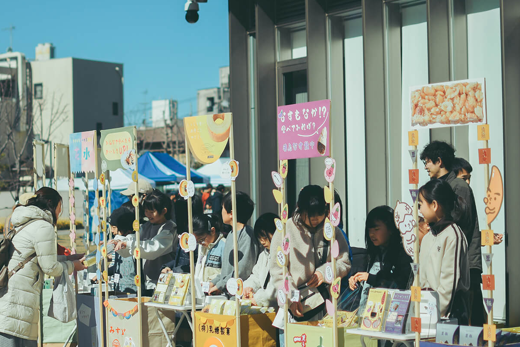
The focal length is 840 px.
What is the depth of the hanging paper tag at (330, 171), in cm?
583.2
